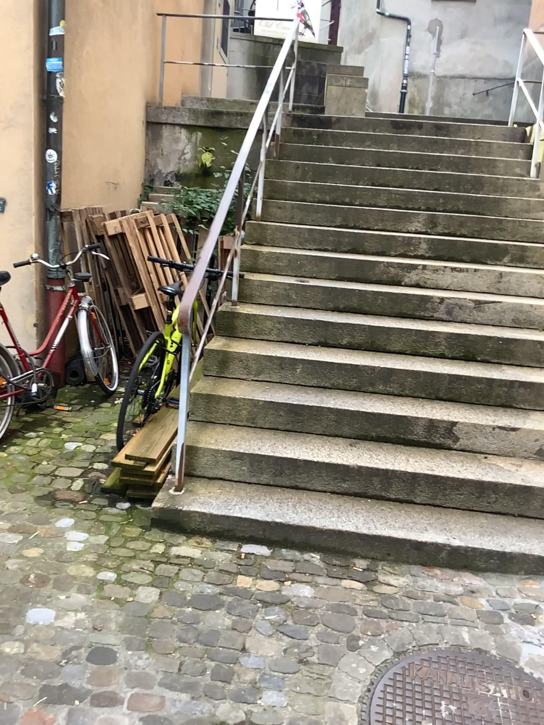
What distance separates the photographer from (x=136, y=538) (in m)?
2.60

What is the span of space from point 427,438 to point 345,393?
51 centimetres

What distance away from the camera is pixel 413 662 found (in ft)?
6.74

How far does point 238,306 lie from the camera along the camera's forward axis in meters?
3.87

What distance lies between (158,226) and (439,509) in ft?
9.59

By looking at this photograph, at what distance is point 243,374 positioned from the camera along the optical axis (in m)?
3.44

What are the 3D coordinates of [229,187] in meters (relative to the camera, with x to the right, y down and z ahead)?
(-0.24, -0.98, 3.53)

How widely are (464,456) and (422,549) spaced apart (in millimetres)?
609

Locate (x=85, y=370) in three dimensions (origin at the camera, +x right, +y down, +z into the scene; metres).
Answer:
(-1.31, 0.12, 4.25)

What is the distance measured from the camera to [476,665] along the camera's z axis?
2057mm

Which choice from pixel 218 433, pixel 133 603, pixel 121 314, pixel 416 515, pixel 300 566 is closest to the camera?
pixel 133 603

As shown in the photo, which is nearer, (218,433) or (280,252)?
(218,433)

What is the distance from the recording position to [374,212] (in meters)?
4.84

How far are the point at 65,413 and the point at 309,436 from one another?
161cm

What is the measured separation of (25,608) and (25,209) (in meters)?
2.67

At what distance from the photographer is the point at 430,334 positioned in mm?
3676

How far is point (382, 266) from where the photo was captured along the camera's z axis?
4.28 m

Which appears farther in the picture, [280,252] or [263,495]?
[280,252]

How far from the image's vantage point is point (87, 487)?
295cm

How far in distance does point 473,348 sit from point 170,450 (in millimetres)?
1942

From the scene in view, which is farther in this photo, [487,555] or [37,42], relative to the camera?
[37,42]

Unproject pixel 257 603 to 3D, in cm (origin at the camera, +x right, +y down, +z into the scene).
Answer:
(-5, 94, 227)

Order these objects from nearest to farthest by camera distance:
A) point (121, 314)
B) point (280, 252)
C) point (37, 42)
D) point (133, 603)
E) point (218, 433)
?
point (133, 603)
point (218, 433)
point (37, 42)
point (280, 252)
point (121, 314)
